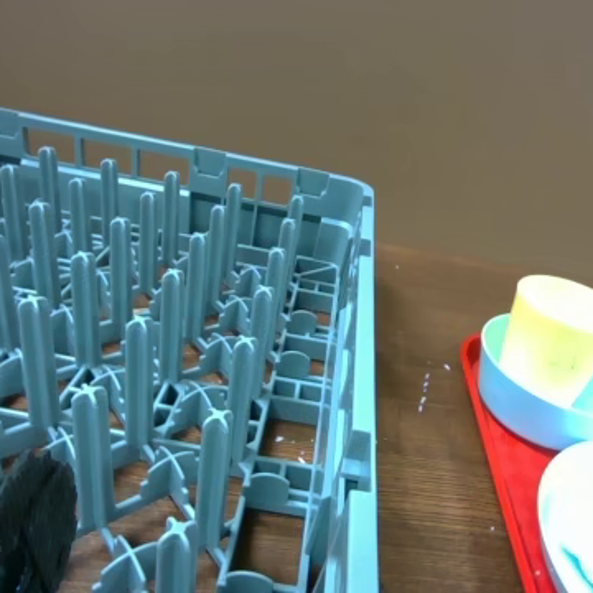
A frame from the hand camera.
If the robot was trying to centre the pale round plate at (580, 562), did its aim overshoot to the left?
yes

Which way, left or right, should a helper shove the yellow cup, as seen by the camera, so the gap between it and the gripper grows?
right

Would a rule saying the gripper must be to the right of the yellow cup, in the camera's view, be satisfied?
no

